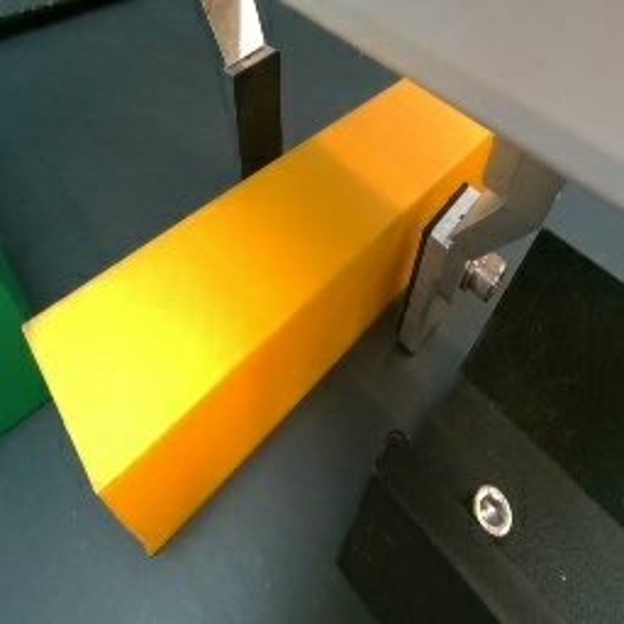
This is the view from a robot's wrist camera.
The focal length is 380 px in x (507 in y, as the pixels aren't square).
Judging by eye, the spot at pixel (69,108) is 18.9 cm from the camera.
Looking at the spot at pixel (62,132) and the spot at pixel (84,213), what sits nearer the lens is the spot at pixel (84,213).
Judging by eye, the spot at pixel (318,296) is 9.3 cm from the camera.
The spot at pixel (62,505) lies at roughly 10.0 cm from the camera.
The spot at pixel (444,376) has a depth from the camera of 12.7 cm.
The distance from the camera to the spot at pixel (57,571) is 9.3 cm.
